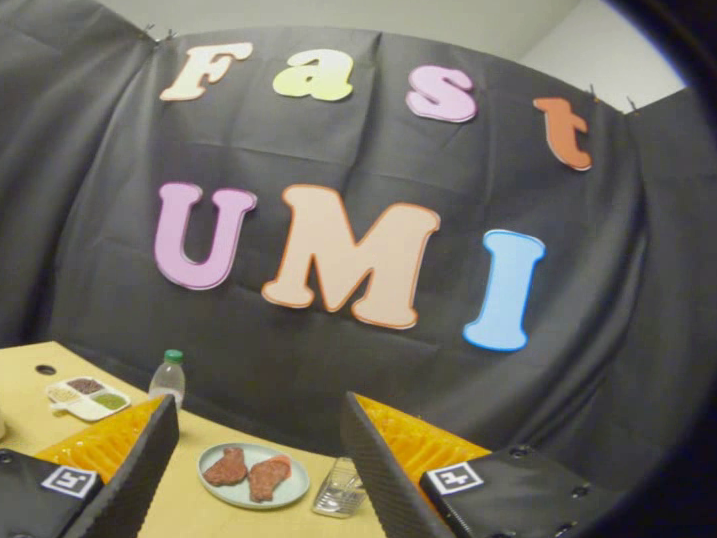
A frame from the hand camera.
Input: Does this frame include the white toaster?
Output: no
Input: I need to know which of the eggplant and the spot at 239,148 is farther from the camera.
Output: I don't see any eggplant in this image.
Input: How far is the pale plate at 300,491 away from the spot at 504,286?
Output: 0.571 meters
